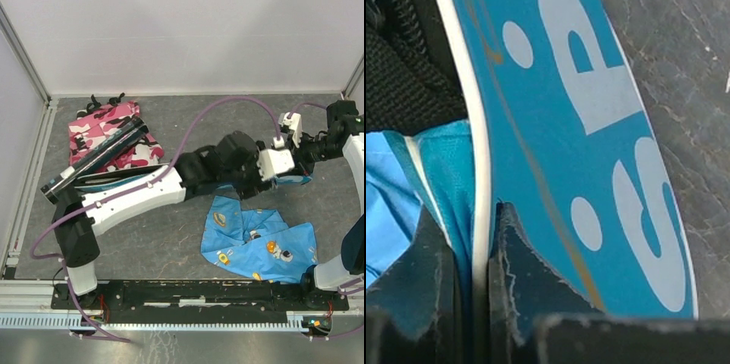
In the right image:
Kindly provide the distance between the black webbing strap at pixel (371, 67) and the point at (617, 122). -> The distance of the black webbing strap at pixel (371, 67) from the point at (617, 122) is about 159 millimeters.
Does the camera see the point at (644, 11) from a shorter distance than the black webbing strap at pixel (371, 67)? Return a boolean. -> False
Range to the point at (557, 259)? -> From the lens, the point at (557, 259) is about 158 millimeters away.
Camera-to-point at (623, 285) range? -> The point at (623, 285) appears at a camera distance of 203 millimeters.
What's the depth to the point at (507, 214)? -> The point at (507, 214) is at a depth of 121 millimeters.
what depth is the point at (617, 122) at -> The point at (617, 122) is at a depth of 246 millimeters.
